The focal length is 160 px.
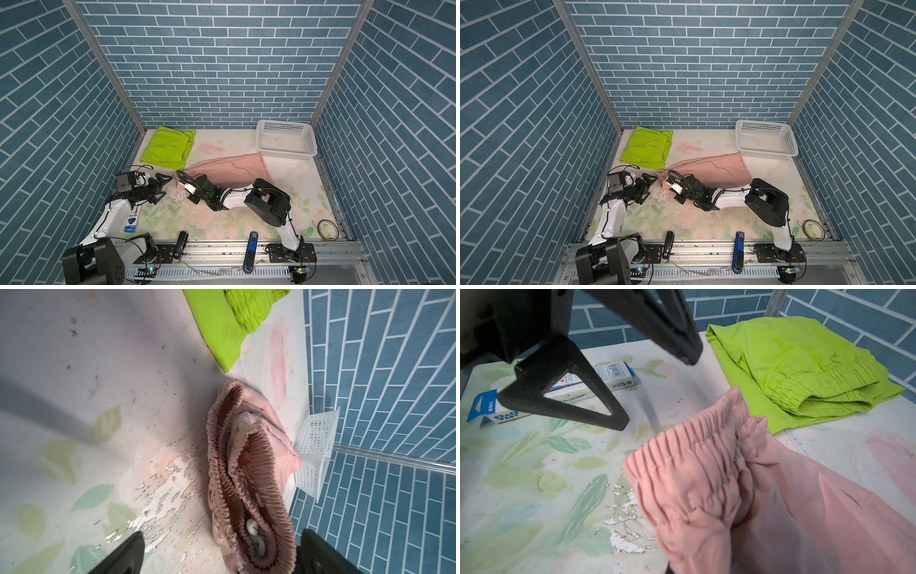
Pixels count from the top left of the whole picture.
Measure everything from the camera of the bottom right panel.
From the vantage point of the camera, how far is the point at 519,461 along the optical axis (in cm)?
18.2

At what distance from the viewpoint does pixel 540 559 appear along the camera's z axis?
0.447ft

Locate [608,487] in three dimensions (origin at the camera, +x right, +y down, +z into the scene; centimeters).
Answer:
(-8.9, 5.2, 17.4)

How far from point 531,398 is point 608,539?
12.3 centimetres

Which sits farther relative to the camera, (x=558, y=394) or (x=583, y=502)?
(x=558, y=394)

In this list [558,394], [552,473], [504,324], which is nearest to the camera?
[504,324]

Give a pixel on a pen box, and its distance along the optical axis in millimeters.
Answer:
(558, 390), 222 millimeters

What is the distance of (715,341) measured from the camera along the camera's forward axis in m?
0.344

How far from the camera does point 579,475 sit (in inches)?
7.00

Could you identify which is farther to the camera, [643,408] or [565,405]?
[643,408]

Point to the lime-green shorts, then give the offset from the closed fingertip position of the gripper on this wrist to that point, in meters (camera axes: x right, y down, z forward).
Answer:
(793, 370), offset (0.168, -0.151, 0.168)

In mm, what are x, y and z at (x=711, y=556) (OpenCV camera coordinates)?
(9, 50, 71)

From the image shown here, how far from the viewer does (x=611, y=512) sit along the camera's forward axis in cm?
16.0

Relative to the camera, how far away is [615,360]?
30.7 centimetres

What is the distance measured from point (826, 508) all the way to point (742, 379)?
200mm

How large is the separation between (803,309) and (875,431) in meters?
0.391

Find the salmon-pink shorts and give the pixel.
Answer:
(781,499)

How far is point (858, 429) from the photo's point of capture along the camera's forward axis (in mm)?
252

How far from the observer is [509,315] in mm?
69

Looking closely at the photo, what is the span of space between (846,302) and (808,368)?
0.275 m
